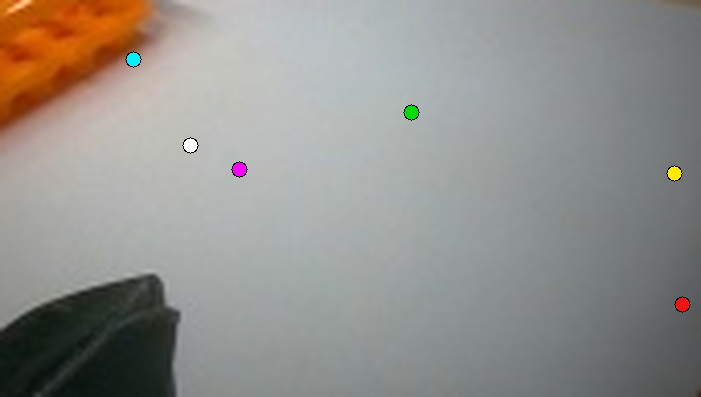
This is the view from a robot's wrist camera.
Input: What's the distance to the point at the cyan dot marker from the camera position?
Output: 454mm.
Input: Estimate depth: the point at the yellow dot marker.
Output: 305mm.
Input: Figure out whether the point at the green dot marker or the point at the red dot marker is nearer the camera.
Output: The point at the red dot marker.
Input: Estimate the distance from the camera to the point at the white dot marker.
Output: 387mm.
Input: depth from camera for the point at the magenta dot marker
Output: 366mm.
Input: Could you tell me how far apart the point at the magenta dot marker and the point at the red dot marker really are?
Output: 184mm.
